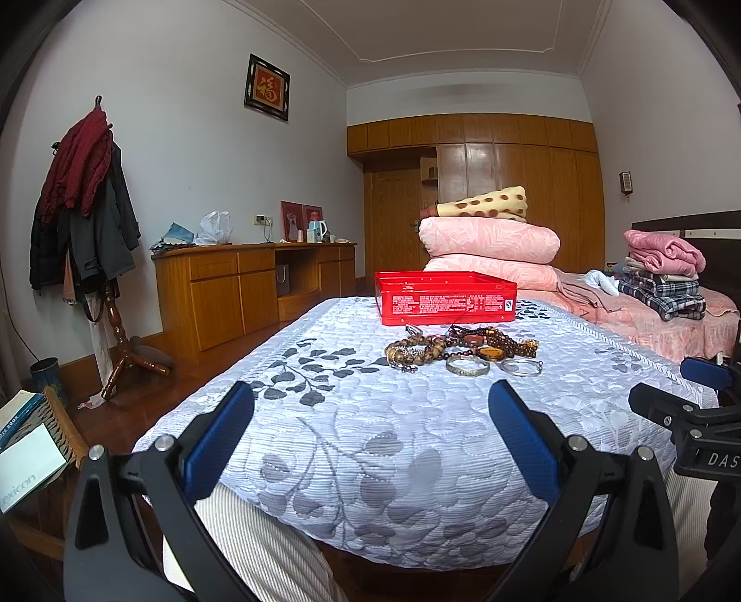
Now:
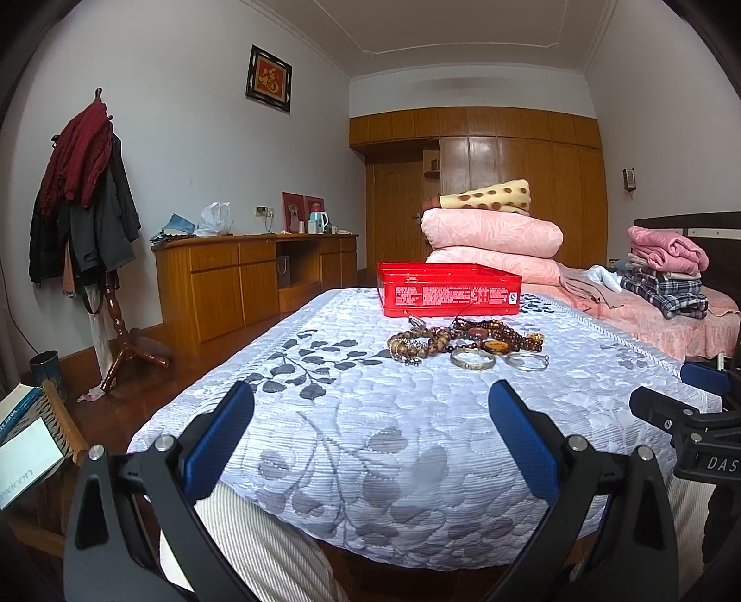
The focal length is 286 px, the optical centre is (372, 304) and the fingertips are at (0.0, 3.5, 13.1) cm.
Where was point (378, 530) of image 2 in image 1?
[376, 531]
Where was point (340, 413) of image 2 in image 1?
[338, 418]
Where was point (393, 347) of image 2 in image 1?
[390, 354]
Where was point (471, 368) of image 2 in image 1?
[466, 374]
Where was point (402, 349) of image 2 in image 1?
[398, 357]
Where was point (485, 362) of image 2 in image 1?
[480, 368]
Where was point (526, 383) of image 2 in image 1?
[520, 388]
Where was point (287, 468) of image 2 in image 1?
[288, 471]
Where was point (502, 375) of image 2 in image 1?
[496, 381]
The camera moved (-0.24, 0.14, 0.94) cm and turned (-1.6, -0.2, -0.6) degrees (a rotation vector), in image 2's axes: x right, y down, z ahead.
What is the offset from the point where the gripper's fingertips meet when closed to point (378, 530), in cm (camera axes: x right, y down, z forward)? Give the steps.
Same point in image 1: (376, 531)
Lens distortion: too large to triangulate
Estimated depth ≈ 14.2 cm
Right of the camera ≈ 0.4 cm
Down from the camera ≈ 14.7 cm
Offset = (right, down, depth) − fingertips = (0.4, 14.7, 14.2) − (0.0, 3.5, 13.1) = (0.4, 11.2, 1.1) cm
Would the fingertips close on that exact spot? no
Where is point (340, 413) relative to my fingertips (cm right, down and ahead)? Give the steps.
Same point in image 1: (338, 418)
Lens distortion: small
Without the rotation = (338, 418) rotated by (1.6, 0.2, 0.6) degrees = (338, 408)
Parallax in y = 408 − 413 = -5 px, too small to triangulate
Estimated depth ≈ 19.4 cm
Right of the camera ≈ -2.3 cm
Down from the camera ≈ 7.8 cm
Offset = (right, down, depth) − fingertips = (-2.3, 7.8, 19.4) − (0.0, 3.5, 13.1) = (-2.3, 4.3, 6.3) cm
Would the fingertips close on that exact spot? no
